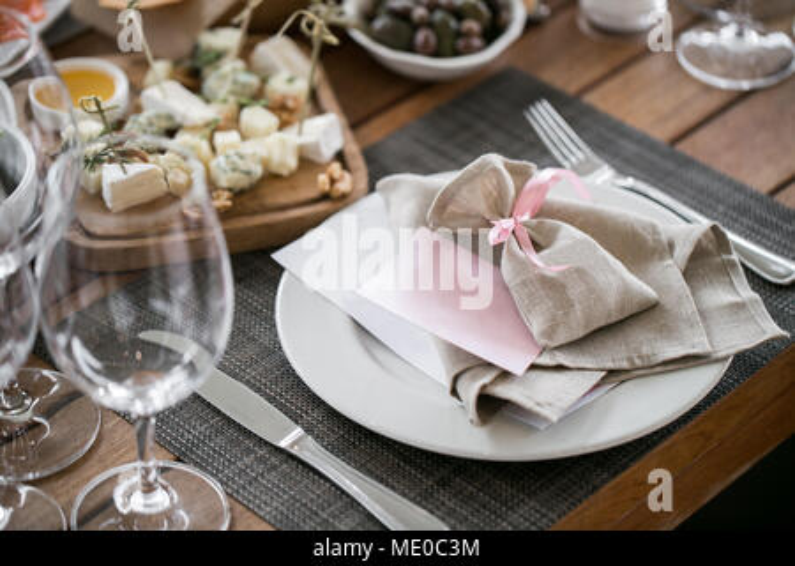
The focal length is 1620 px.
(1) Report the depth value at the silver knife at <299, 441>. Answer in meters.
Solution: 0.868 m.
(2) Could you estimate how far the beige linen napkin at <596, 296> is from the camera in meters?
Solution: 0.888 m.
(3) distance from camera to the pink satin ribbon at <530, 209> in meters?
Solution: 0.940 m.
